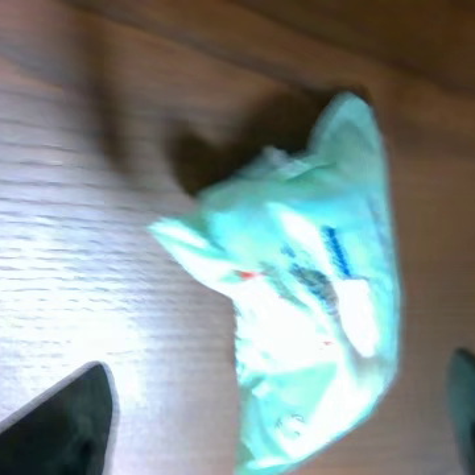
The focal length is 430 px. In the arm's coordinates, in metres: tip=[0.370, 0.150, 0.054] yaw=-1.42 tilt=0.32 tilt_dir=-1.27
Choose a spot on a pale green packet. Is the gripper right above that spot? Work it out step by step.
Pale green packet: at (283, 242)
Going straight down, the gripper lands at: (213, 271)
Gap right in the picture ≈ 0.014 m
Gap up in the picture ≈ 0.023 m
Picture right, in the arm's axes = (cos(yaw), sin(yaw)) = (cos(-1.42), sin(-1.42)) = (0.150, -0.989)
Picture up, in the arm's axes = (-sin(yaw), cos(yaw)) = (0.989, 0.150)
Move = gap right × picture right + gap up × picture up = 0.014 × (0.150, -0.989) + 0.023 × (0.989, 0.150) = (0.025, -0.010) m
Target = tip + move = (0.370, 0.150) + (0.025, -0.010) = (0.395, 0.140) m
Length of the move = √(0.025² + (-0.010)²) = 0.027 m
Lined up (within 0.02 m)? 0.027 ≥ 0.02, so no
